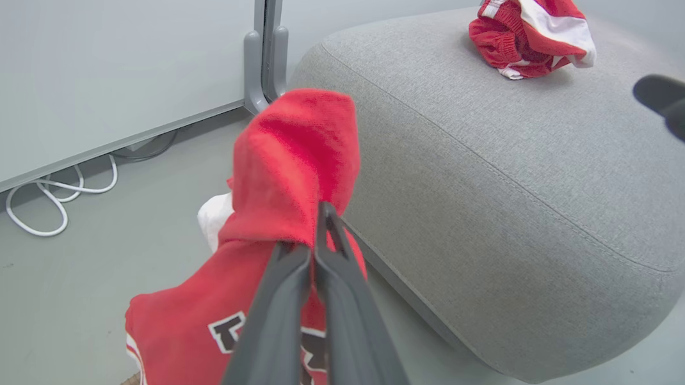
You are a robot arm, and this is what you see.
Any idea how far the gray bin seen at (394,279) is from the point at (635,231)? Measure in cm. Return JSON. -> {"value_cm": null}
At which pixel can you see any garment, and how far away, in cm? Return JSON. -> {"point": [528, 29], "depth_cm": 38.5}
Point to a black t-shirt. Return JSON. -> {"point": null}
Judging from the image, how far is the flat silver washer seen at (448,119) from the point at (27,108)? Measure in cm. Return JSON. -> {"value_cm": null}
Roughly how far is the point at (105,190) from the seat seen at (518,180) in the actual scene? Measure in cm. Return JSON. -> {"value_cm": 70.3}
